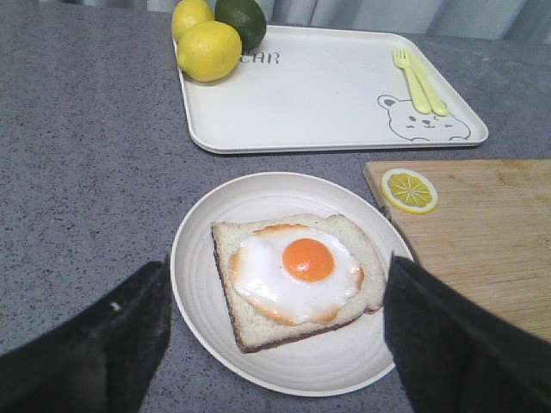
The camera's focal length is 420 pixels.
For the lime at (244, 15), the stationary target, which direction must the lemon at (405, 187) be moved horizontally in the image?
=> Left
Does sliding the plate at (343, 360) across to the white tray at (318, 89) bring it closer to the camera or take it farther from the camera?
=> Farther
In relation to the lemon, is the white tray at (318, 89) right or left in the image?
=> Left
